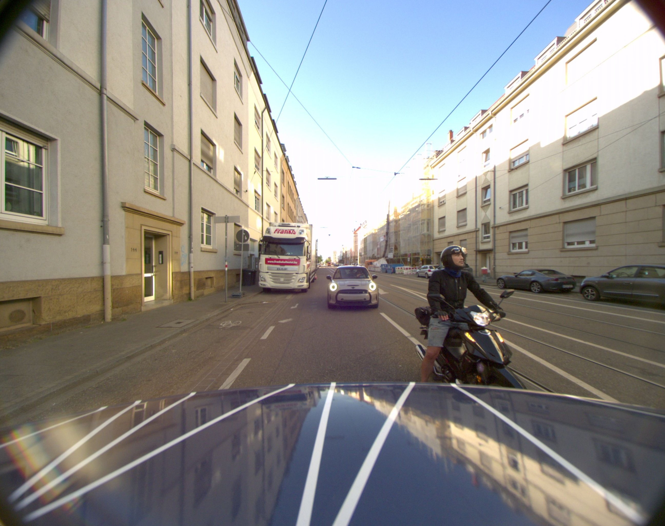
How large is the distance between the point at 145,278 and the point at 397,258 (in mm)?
37738

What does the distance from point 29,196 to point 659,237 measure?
2105 cm

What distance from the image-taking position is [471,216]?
23271mm

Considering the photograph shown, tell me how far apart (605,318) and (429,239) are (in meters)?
25.8

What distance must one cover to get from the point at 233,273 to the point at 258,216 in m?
6.89

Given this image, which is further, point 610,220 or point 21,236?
point 610,220

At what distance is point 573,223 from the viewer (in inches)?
550

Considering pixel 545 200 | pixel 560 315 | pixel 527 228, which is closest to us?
pixel 560 315

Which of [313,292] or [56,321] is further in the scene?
[313,292]

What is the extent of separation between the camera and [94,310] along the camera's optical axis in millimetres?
5356

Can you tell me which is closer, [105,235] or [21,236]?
[21,236]

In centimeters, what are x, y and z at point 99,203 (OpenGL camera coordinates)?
(-541, 143, -540)

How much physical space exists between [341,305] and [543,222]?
54.4 feet

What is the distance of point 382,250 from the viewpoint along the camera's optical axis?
51027 mm

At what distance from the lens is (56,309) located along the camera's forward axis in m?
4.57

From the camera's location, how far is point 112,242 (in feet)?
19.2

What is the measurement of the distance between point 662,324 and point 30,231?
14961 mm

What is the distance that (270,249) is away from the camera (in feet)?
38.1

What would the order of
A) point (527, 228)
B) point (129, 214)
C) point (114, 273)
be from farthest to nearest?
point (527, 228)
point (129, 214)
point (114, 273)

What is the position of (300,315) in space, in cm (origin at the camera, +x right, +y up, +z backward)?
(-108, -162, -755)

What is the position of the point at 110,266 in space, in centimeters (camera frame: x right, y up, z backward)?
(-554, -2, -578)

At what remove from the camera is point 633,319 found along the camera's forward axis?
6.81 metres

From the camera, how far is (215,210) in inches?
444
